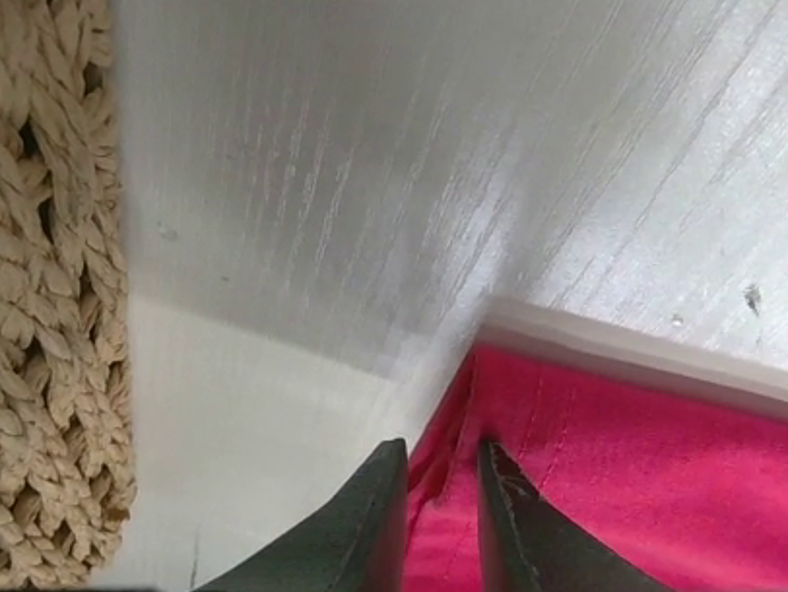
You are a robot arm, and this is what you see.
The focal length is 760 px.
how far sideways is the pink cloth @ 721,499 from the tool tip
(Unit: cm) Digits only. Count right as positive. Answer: 6.0
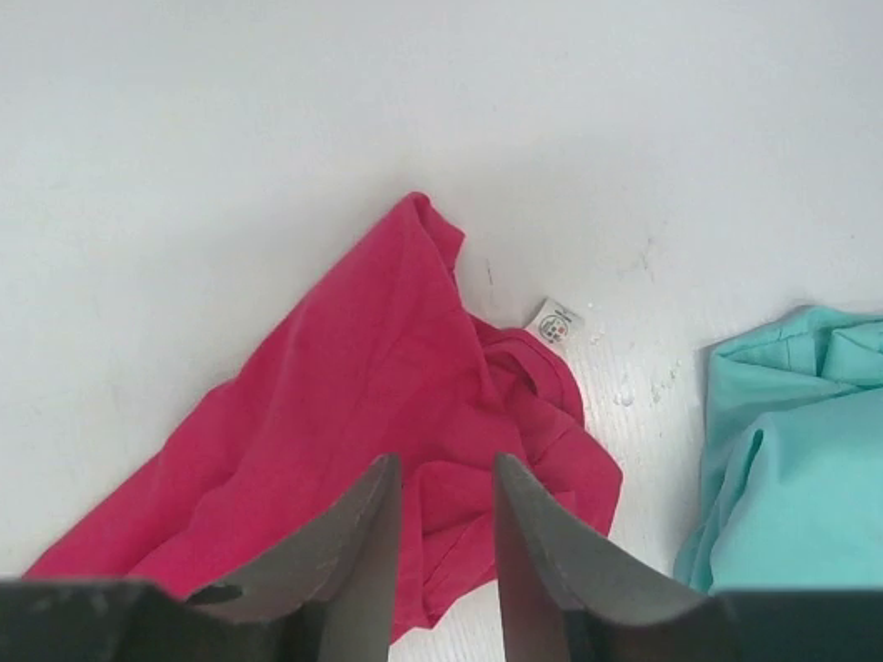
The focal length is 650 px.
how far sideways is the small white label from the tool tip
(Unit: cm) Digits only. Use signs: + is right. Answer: 5.9
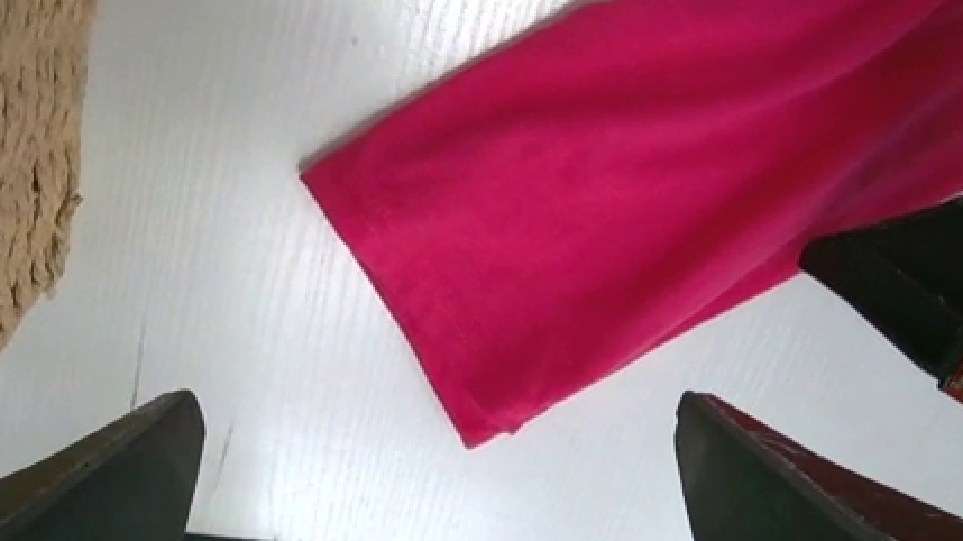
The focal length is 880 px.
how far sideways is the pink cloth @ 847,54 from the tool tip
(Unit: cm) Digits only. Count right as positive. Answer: 14.9
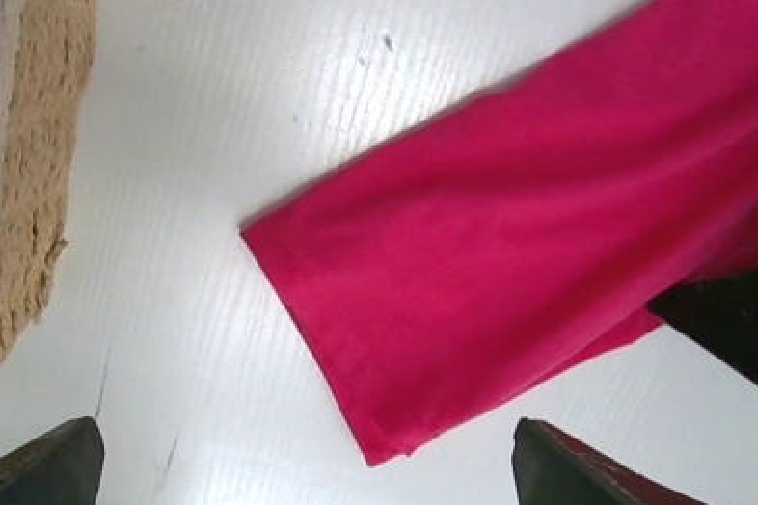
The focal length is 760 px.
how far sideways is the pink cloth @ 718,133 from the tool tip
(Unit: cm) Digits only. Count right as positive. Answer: 17.6
